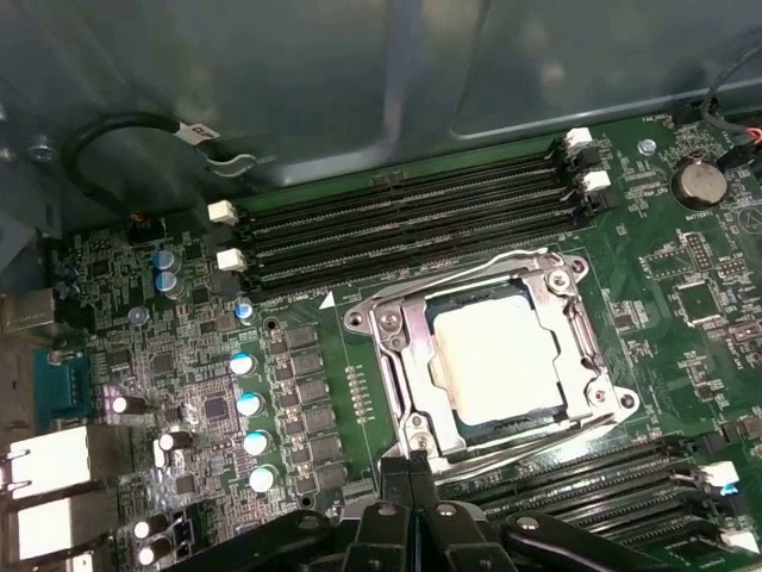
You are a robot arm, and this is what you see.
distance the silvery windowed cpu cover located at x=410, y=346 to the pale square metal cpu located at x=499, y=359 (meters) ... 0.033
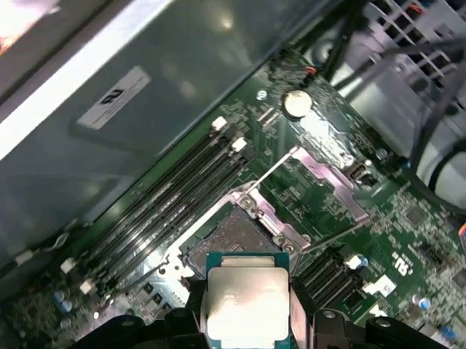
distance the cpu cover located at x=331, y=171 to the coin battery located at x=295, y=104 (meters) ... 0.057
